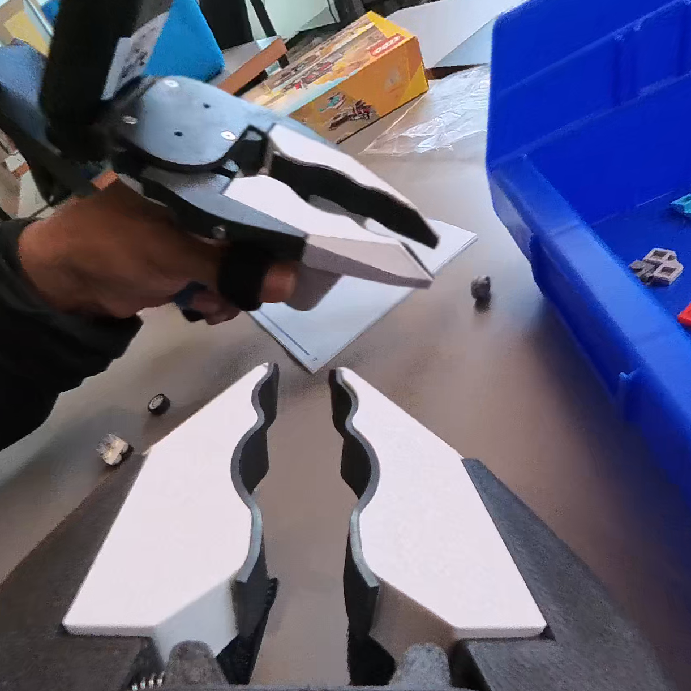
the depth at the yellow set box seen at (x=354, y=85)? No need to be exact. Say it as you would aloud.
forty-seven centimetres
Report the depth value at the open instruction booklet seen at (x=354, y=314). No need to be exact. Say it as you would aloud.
twenty-eight centimetres
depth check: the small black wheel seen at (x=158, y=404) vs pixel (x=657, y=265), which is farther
the small black wheel seen at (x=158, y=404)
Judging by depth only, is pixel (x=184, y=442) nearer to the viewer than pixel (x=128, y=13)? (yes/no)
yes
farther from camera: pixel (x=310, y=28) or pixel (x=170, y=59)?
pixel (x=310, y=28)
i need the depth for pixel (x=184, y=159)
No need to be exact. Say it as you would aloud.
twenty centimetres
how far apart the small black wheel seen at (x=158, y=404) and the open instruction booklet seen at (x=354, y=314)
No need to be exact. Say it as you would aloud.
fourteen centimetres
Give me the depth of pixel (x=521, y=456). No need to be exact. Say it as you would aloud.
eighteen centimetres
